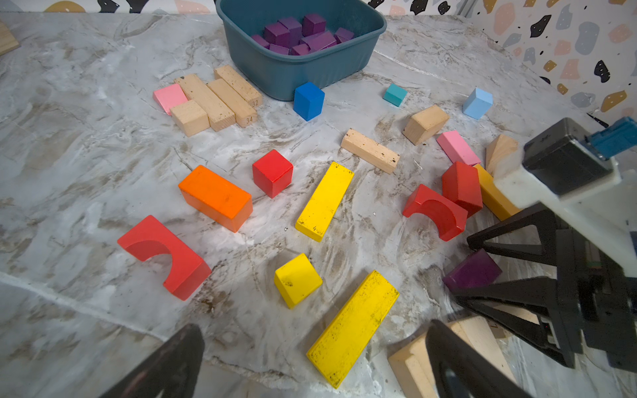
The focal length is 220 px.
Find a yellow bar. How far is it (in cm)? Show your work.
Position in the image: (334, 353)
Edges: (320, 372), (389, 284)
Size in the image = sqrt((389 - 320)**2 + (372 - 284)**2) = 112 px
Actual size ~ 8.6 cm
Depth = focal length * actual size / size in the image = 220 * 8.6 / 112 = 16.9 cm
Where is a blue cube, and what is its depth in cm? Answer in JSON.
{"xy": [478, 102], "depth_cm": 36.6}
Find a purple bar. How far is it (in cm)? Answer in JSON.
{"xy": [476, 272], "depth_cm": 22.2}
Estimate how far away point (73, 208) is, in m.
0.193
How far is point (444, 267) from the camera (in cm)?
23.4
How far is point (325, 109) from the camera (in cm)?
32.0
